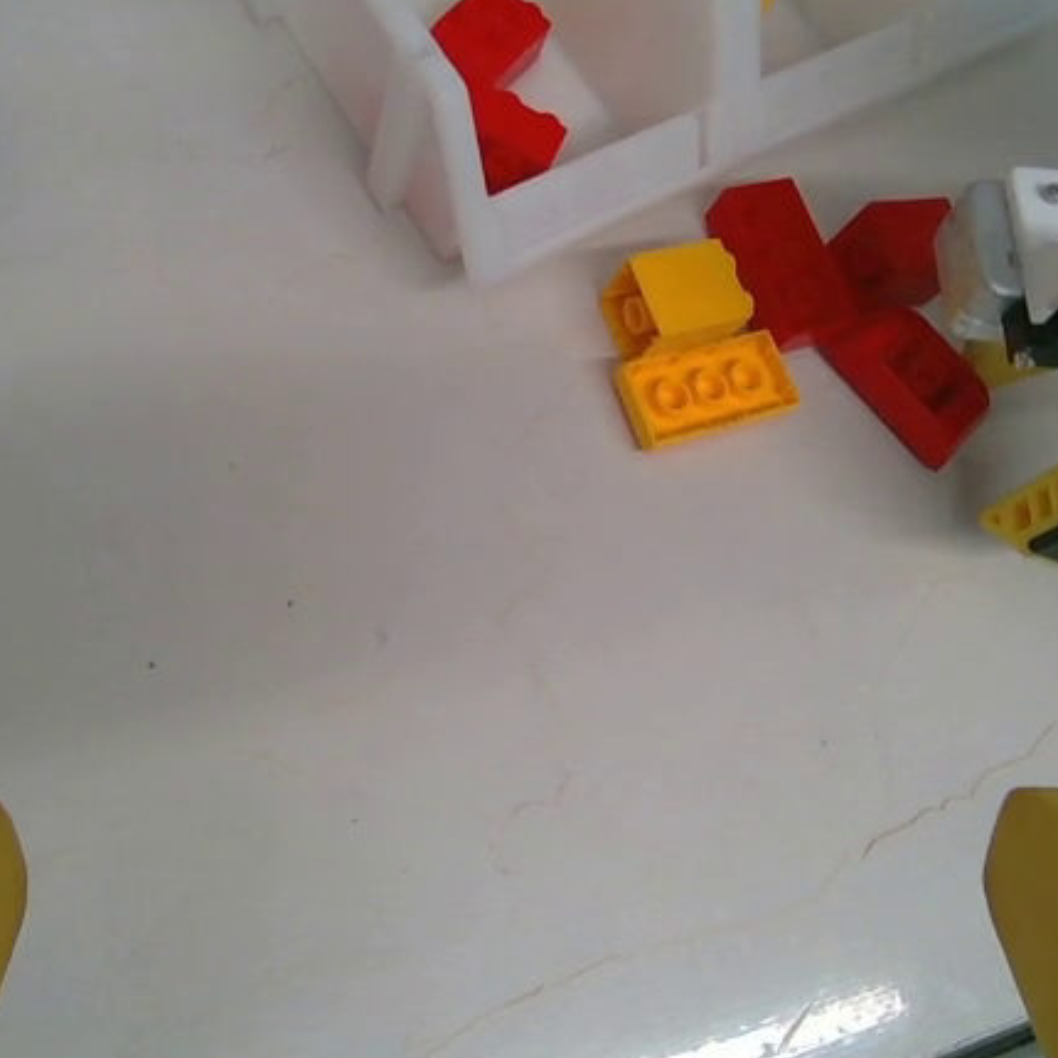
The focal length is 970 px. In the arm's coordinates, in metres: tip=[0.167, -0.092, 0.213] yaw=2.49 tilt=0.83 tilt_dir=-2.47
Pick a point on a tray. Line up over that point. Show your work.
Tray: at (559, 195)
Spot straight below the gripper: (318, 841)
Error right in the picture ≈ 0.066 m
Error up in the picture ≈ 0.202 m
Picture right, in the arm's axes = (cos(yaw), sin(yaw)) = (cos(2.49), sin(2.49)) = (-0.795, 0.606)
Picture up, in the arm's axes = (-sin(yaw), cos(yaw)) = (-0.606, -0.795)
Move = error right × picture right + error up × picture up = 0.066 × (-0.795, 0.606) + 0.202 × (-0.606, -0.795) = (-0.175, -0.121) m
Target = tip + move = (0.167, -0.092) + (-0.175, -0.121) = (-0.008, -0.213) m
Length of the move = √((-0.175)² + (-0.121)²) = 0.213 m
Already lined up (within 0.02 m)? 0.213 ≥ 0.02, so no
